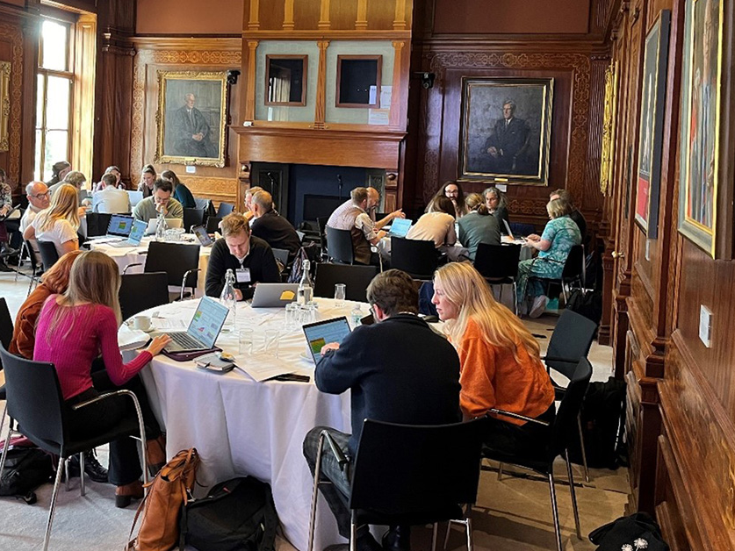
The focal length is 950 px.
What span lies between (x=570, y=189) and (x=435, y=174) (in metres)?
1.80

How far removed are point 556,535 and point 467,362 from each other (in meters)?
0.90

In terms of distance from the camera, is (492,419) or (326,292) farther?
(326,292)

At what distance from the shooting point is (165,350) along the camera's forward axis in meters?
4.21

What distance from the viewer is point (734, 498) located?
89.0 inches

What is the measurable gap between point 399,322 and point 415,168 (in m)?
9.86

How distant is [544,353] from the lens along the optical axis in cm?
799

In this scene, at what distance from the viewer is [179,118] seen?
1422cm

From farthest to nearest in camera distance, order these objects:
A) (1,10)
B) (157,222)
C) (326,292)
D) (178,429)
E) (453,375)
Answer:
(1,10) → (157,222) → (326,292) → (178,429) → (453,375)

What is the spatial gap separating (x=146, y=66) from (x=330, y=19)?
3381mm

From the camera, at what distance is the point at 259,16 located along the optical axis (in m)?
12.9

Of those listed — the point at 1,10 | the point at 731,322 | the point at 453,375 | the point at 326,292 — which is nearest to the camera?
the point at 731,322

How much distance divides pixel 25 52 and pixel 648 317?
10.2m

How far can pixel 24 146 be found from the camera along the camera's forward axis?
12.5 m

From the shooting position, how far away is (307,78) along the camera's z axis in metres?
12.8

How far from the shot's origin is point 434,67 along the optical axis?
12839 millimetres

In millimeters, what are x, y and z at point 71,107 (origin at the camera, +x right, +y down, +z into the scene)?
(-4457, -2537, 14037)

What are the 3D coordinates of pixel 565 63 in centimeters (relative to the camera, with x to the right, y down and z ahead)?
(252, -271, 1233)

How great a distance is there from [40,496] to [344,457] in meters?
1.74

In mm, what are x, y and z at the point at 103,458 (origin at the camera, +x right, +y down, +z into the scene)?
(-1412, 980, 4991)

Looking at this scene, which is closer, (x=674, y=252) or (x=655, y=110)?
(x=674, y=252)

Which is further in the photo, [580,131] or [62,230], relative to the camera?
[580,131]

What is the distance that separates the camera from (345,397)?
12.8 feet
